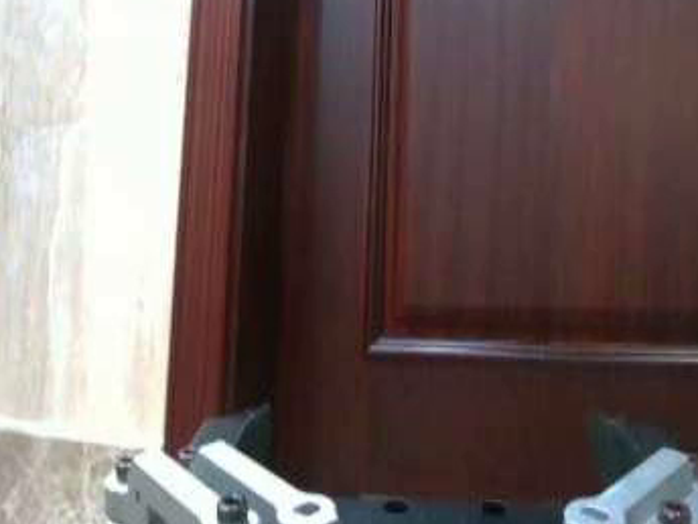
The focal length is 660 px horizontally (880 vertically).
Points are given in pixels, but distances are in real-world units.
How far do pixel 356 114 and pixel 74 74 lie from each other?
38.1 centimetres

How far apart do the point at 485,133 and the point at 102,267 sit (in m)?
0.485

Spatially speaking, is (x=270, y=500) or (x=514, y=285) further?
(x=514, y=285)

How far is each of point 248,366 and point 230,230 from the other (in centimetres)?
12.0

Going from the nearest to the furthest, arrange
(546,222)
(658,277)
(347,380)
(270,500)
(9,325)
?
(270,500), (658,277), (546,222), (347,380), (9,325)

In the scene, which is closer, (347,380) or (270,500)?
(270,500)

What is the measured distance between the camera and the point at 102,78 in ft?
2.875

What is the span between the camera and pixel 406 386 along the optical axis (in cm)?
78.2

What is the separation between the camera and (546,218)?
740mm

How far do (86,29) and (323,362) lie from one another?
463 millimetres

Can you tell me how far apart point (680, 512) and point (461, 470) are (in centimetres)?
63.7

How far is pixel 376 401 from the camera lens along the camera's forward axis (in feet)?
2.604

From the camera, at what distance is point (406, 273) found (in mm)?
795

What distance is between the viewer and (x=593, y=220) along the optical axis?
2.365ft

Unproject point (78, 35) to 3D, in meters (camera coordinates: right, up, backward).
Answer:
(-0.361, 0.229, -0.900)

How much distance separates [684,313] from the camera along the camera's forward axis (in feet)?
2.219

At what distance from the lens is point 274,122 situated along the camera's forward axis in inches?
32.88

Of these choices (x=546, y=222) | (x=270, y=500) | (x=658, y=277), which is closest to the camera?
(x=270, y=500)

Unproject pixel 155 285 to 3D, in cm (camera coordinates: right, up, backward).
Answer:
(-22.8, -2.0, -80.6)

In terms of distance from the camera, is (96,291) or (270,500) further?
(96,291)

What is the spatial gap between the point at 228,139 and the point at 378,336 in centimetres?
24.8

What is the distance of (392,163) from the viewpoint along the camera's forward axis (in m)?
0.815

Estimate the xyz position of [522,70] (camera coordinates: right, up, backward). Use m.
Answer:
(0.209, 0.172, -0.767)
